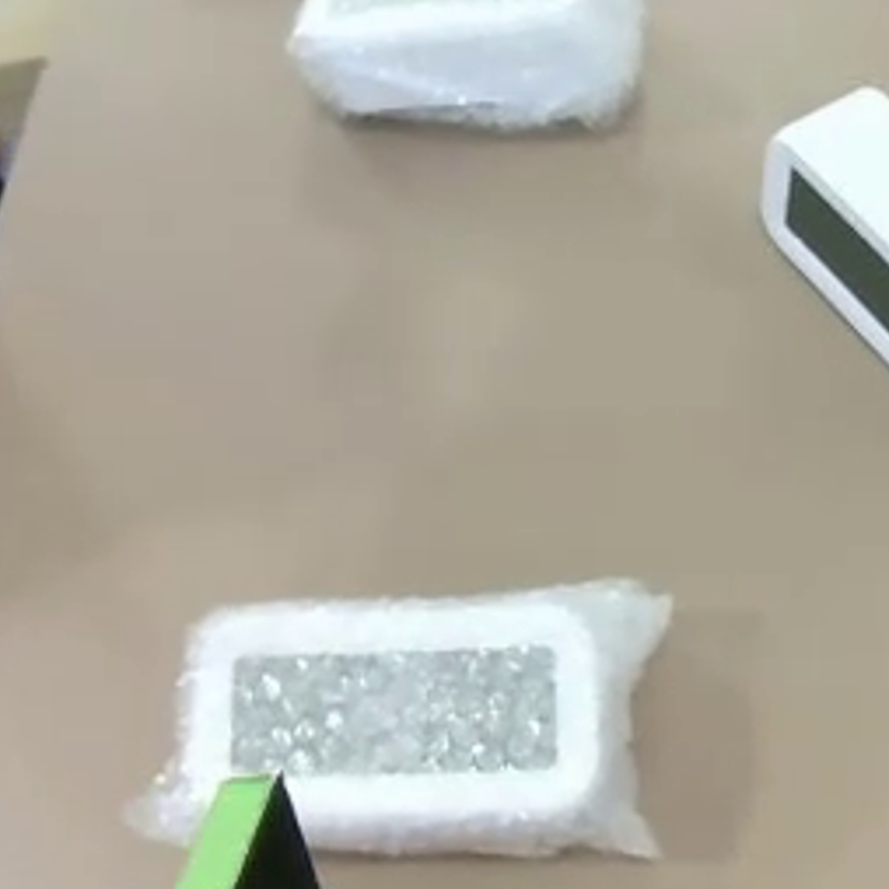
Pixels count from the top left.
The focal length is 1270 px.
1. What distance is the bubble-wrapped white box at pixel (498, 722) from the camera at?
The camera is 39.8 centimetres from the bubble-wrapped white box at pixel (498, 722).
